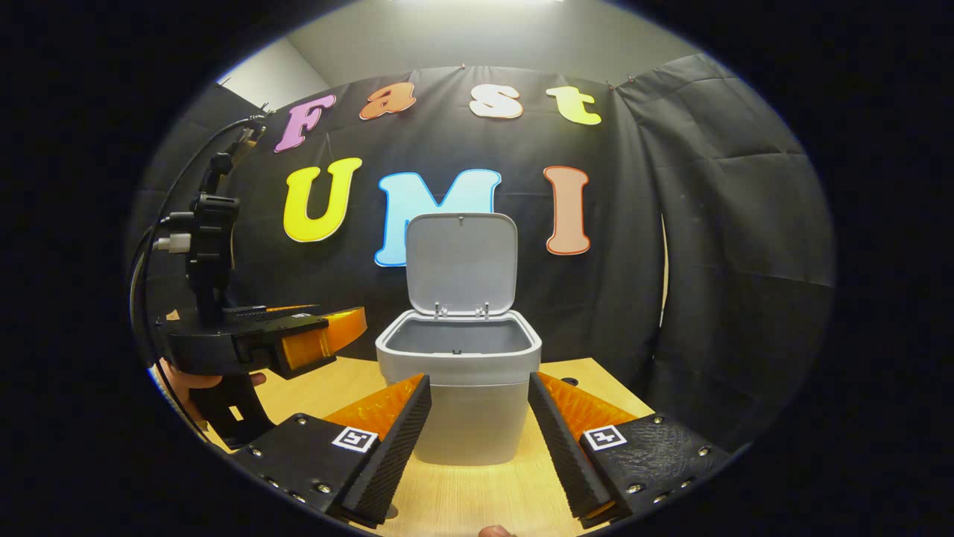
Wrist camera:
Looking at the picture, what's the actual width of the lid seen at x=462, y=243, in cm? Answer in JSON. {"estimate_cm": 18.5}
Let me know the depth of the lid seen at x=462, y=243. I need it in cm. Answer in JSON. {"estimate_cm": 38.0}
